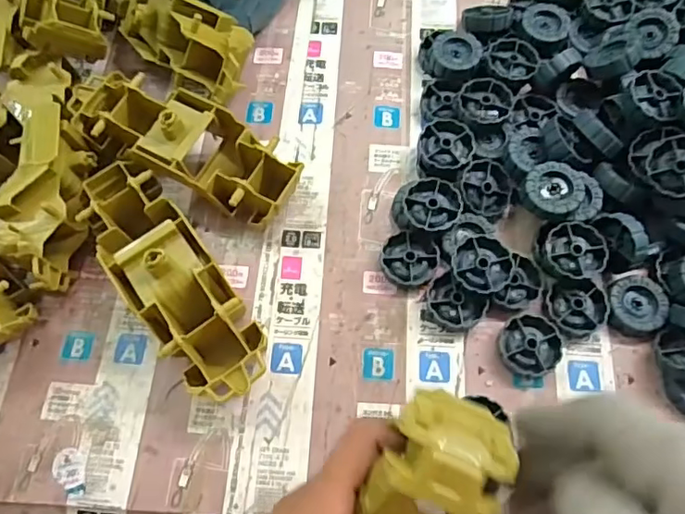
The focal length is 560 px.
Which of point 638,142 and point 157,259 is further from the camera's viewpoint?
point 638,142

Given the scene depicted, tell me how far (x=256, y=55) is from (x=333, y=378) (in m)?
0.268

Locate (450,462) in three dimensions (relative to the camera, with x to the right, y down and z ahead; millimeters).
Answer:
(46, 88, 241)

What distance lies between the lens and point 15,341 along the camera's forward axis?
1.251 ft

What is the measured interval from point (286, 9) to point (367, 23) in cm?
6.9

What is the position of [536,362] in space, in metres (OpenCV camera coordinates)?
(0.123, 0.067, 0.358)

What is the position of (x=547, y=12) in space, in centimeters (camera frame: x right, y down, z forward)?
(16.3, -19.4, 44.6)

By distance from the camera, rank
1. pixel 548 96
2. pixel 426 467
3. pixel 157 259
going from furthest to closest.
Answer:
pixel 548 96, pixel 157 259, pixel 426 467

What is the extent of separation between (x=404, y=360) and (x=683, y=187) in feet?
0.695

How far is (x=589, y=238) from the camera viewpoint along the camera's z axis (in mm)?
378

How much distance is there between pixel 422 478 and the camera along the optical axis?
9.52 inches

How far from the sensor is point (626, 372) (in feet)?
1.197

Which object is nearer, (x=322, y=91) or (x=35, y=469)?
(x=35, y=469)

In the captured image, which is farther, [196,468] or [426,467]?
[196,468]

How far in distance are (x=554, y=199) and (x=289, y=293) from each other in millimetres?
188

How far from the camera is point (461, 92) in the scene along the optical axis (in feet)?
1.384

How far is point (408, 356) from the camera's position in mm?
367

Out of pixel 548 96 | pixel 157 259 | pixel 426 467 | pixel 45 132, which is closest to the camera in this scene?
pixel 426 467

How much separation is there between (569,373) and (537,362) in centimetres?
2.6

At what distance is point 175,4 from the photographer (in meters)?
0.404

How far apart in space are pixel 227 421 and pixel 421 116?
262mm

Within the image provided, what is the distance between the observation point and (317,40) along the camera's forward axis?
18.23 inches

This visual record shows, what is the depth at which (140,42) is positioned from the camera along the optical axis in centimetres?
43.7
